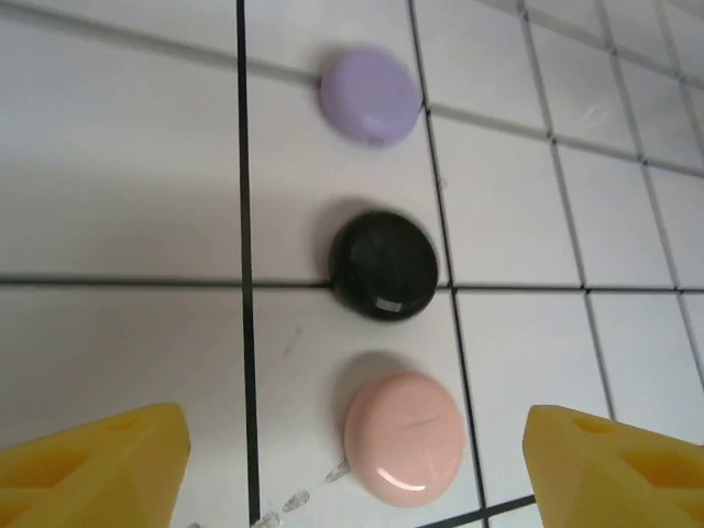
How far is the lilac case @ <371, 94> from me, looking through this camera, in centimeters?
19.5cm
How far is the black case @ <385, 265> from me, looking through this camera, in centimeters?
17.7cm
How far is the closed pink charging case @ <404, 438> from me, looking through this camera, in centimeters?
16.2cm
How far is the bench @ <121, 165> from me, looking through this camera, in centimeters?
15.9cm
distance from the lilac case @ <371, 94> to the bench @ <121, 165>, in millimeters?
108mm
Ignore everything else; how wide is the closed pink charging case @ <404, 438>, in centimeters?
4.9cm
